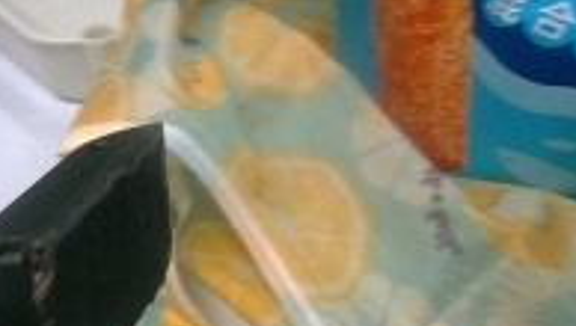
**Which has the larger distance to the camera, the lemon-print cloth bag @ (351, 268) or pixel (461, 161)?
[A] pixel (461, 161)
[B] the lemon-print cloth bag @ (351, 268)**
A

**Distance of pixel (218, 13) from the lens?
[A] 22.0 centimetres
[B] 38.5 centimetres**
A

**For this image, determine the depth of pixel (182, 111).
[A] 17.9 centimetres
[B] 29.8 centimetres
[C] 49.7 centimetres**
A

